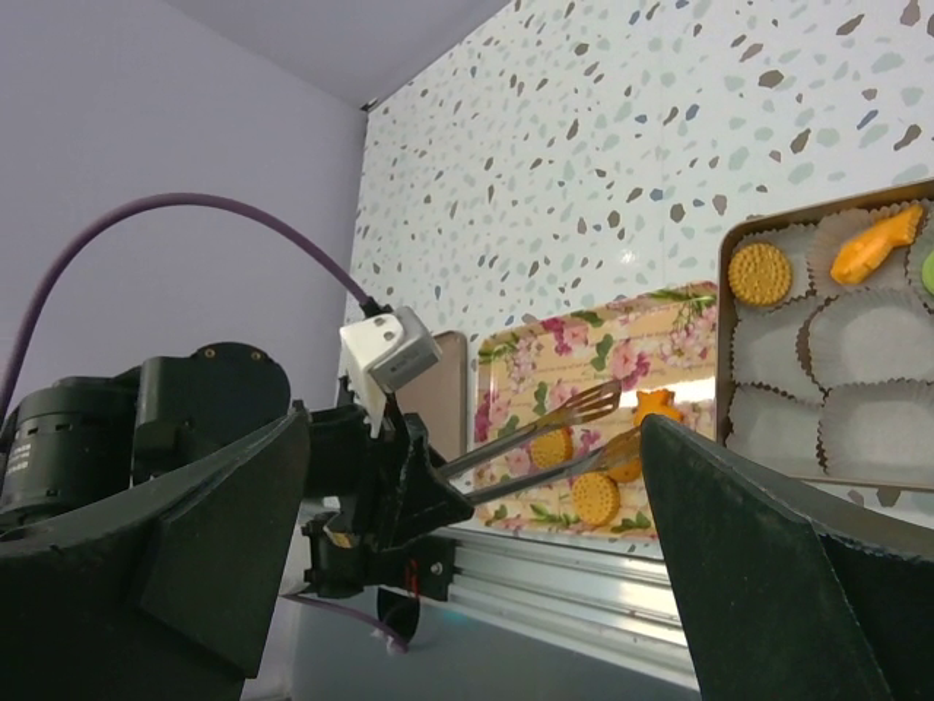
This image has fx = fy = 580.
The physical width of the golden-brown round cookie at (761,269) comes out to 4.5 cm.
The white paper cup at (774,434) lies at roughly 41.7 cm from the camera.
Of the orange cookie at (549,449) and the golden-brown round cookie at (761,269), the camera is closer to the golden-brown round cookie.
